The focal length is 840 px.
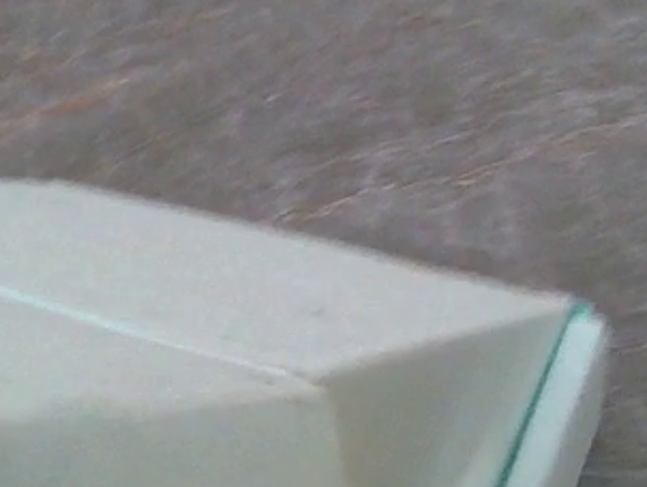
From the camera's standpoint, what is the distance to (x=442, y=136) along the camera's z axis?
26.0 cm

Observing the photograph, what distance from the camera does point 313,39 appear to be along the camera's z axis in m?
0.313

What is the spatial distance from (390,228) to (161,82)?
0.127m

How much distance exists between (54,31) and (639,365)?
28.7 cm

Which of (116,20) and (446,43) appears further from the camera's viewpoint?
(116,20)

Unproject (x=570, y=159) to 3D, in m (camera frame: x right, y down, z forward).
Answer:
(0.071, -0.024, 0.239)

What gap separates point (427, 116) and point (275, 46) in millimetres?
78

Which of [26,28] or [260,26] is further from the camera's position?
[26,28]

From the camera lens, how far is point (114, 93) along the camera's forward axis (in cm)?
32.4

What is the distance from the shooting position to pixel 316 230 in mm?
247

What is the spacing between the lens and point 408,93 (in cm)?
27.8

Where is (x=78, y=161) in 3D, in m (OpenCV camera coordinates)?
(-0.087, -0.029, 0.300)

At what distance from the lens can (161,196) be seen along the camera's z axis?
0.276m

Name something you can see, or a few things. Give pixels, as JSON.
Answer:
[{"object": "box", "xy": [129, 395]}]

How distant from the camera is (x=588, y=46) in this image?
0.271 metres

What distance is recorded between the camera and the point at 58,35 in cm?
36.5

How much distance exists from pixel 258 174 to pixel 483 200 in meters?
0.074

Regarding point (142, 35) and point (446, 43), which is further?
point (142, 35)
